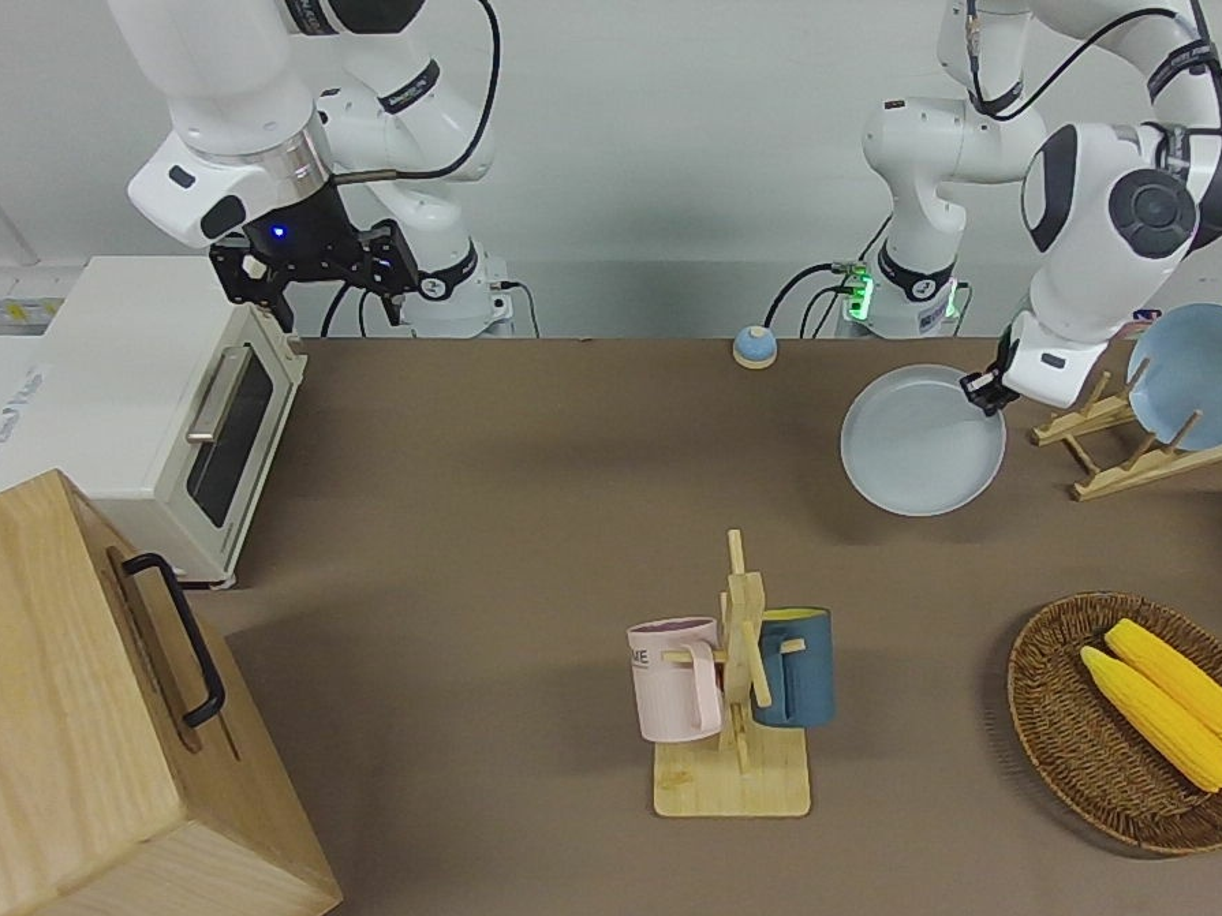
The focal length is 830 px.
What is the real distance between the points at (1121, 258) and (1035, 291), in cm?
10.6
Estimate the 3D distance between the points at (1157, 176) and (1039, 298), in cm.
13.3
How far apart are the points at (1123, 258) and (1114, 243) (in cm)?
1.3
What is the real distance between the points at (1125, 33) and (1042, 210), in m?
0.214
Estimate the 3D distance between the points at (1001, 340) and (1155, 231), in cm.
21.8
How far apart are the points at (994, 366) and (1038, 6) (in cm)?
34.0
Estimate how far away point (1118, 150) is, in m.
0.681
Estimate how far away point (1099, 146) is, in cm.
68.9
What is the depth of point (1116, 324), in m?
0.732
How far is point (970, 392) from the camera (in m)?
0.881
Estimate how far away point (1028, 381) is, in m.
0.760
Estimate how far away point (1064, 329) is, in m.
0.739
